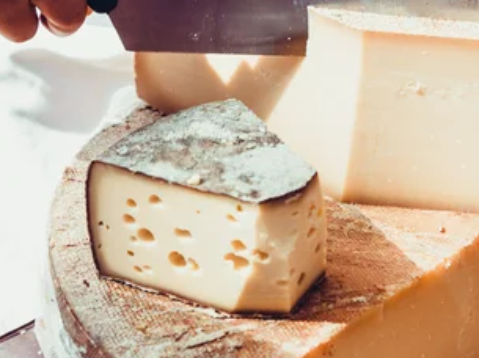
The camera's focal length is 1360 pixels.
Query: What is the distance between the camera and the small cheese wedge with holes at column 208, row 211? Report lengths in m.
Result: about 0.665 metres
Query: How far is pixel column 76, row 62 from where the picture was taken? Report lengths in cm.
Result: about 91.2 centimetres
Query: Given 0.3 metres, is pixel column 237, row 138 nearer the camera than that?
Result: no
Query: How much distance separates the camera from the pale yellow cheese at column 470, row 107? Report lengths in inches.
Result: about 29.5 inches
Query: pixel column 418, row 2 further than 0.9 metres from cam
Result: no
